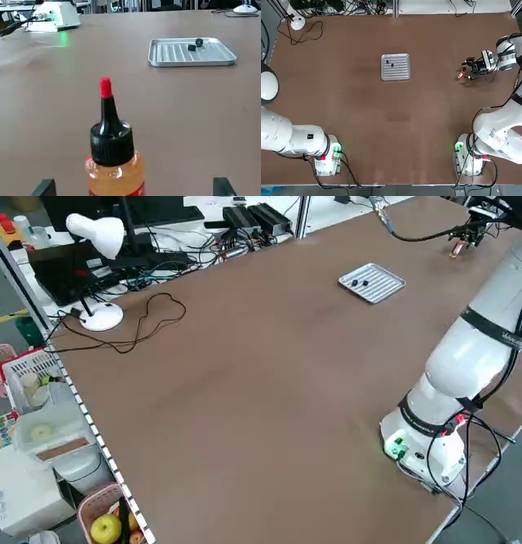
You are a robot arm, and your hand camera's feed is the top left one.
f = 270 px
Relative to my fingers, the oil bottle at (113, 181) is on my left.
